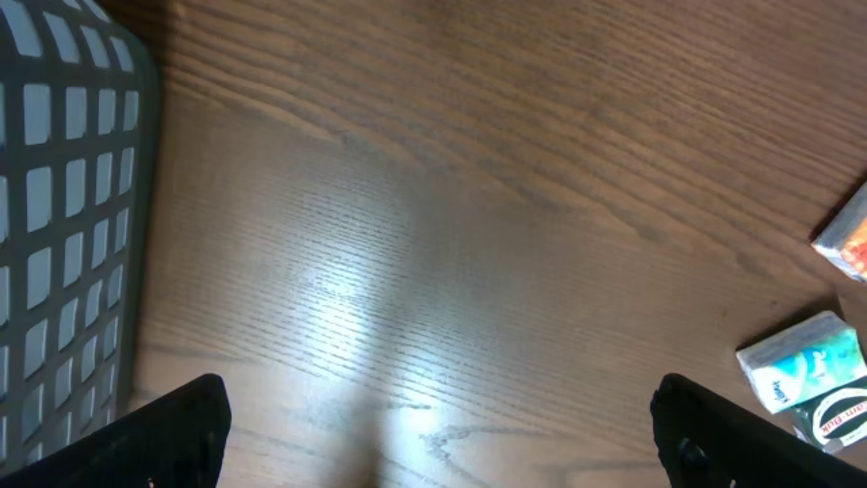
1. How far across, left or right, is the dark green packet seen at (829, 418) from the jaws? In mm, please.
right: 314 mm
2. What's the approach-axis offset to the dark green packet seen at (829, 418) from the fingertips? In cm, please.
18.1 cm
